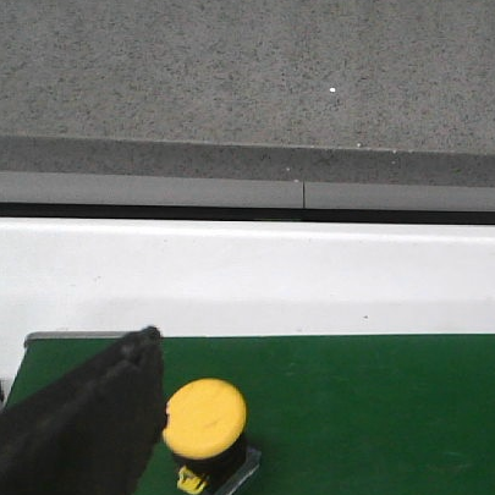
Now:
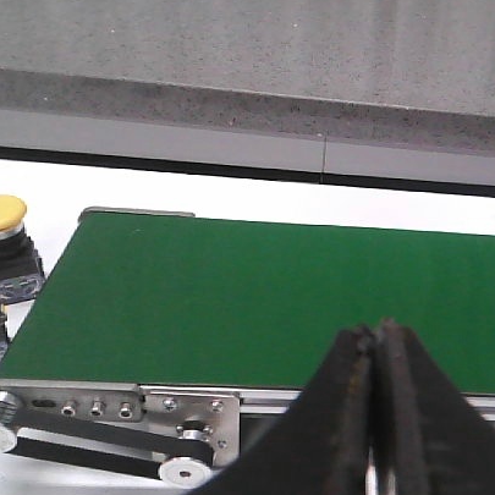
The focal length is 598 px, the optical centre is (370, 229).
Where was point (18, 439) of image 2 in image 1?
out of view
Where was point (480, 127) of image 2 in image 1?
[479, 166]
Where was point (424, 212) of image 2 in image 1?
[418, 257]
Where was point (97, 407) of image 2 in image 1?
out of view
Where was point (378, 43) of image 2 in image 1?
[361, 43]
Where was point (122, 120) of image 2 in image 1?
[70, 176]
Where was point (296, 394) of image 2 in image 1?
out of view
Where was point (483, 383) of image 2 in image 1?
out of view
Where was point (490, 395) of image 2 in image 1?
out of view
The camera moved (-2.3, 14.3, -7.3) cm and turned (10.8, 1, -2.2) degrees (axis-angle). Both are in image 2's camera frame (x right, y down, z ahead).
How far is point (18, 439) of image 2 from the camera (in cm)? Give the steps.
Match in image 1: out of view, so can't triangulate
Estimated depth: about 31.0 cm
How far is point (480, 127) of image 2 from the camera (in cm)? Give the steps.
Match in image 1: (479, 166)
Lens distortion: small
With the camera's turn undone = (479, 166) rotated by (-10.8, -1, 2.2) degrees = (468, 283)
Parallax in y = 283 - 127 = 156 px
Pixels from centre = 283 - 229 = 54 px
Depth = (focal length * move down - pixels from centre * move ahead) / parallax = (598 * 14.3 - 54 * (-7.3)) / 156 = (8551.4 - (-394.2)) / 156 = 8945.6 / 156 = 57.3 cm
